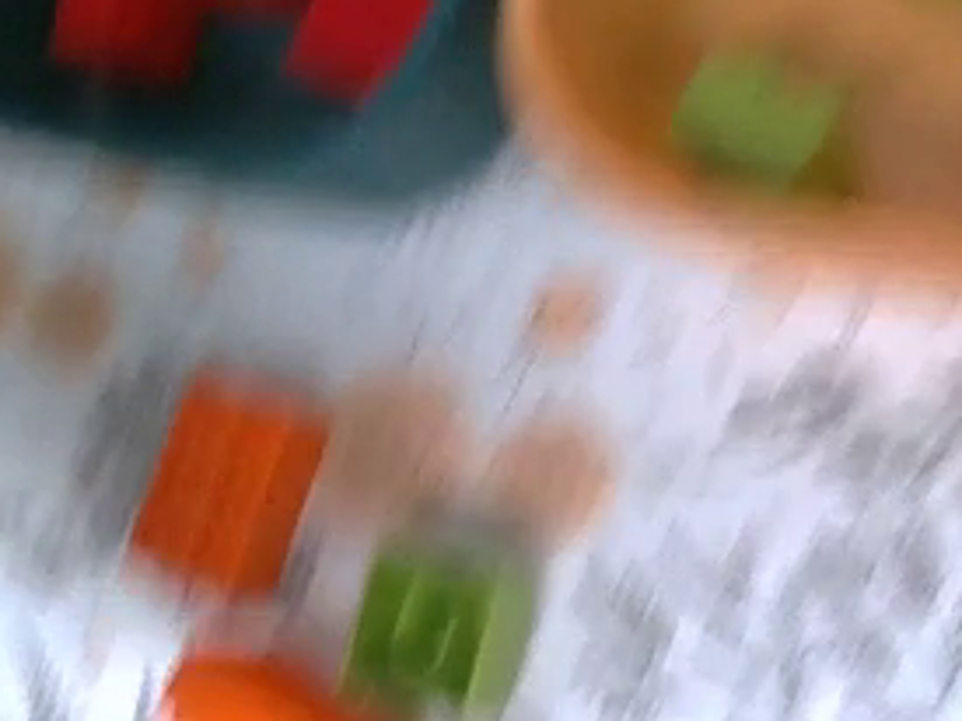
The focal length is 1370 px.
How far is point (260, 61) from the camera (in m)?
0.362
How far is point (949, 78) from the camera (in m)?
0.290
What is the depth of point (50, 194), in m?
0.383
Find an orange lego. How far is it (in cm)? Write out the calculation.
Position in the image: (243, 453)
Edge pixels: (163, 457), (301, 508)
Apparent size = √((301 - 163)² + (508 - 457)²) = 147 px
Physical size ≈ 3.5 cm
Distance = focal length × physical size / apparent size = 1370 × 3.5 / 147 = 32.6 cm
